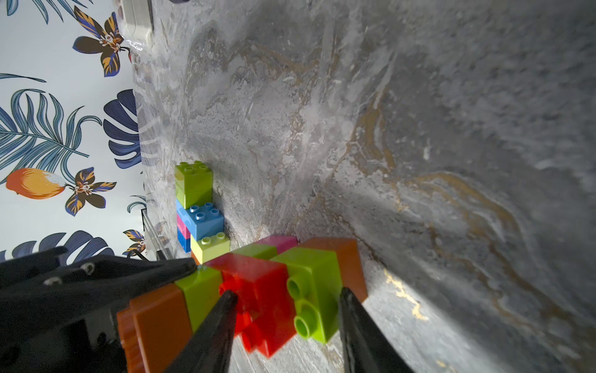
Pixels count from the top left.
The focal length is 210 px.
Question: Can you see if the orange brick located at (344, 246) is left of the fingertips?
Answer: no

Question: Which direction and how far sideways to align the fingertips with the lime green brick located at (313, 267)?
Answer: 1 cm right

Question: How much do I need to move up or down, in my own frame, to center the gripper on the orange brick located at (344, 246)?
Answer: 2 cm up

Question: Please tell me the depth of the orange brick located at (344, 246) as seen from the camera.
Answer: 10 cm

